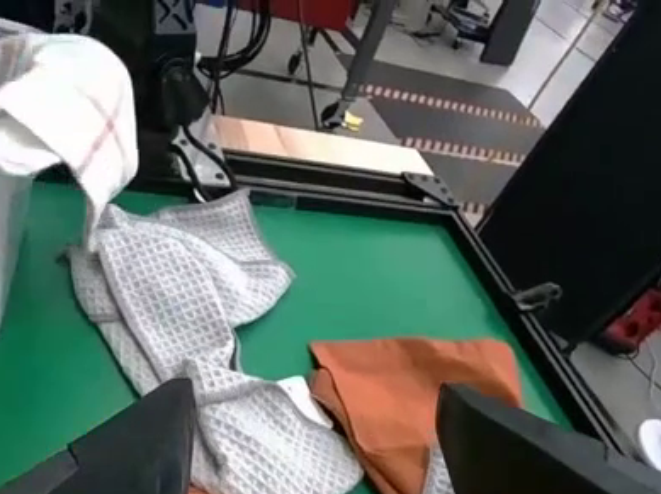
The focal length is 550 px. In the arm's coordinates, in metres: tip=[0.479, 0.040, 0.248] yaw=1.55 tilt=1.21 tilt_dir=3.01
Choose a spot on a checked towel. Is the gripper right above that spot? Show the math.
Checked towel: at (187, 306)
Spot straight below the gripper: below the picture
Gap right in the picture ≈ -0.019 m
Gap up in the picture ≈ 0.237 m
Picture right, in the arm's axes = (cos(yaw), sin(yaw)) = (cos(1.55), sin(1.55)) = (0.021, 1.000)
Picture up, in the arm's axes = (-sin(yaw), cos(yaw)) = (-1.000, 0.021)
Move = gap right × picture right + gap up × picture up = -0.019 × (0.021, 1.000) + 0.237 × (-1.000, 0.021) = (-0.237, -0.014) m
Target = tip + move = (0.479, 0.040) + (-0.237, -0.014) = (0.242, 0.026) m
Length of the move = √((-0.237)² + (-0.014)²) = 0.237 m
Lined up (within 0.02 m)? 0.237 ≥ 0.02, so no
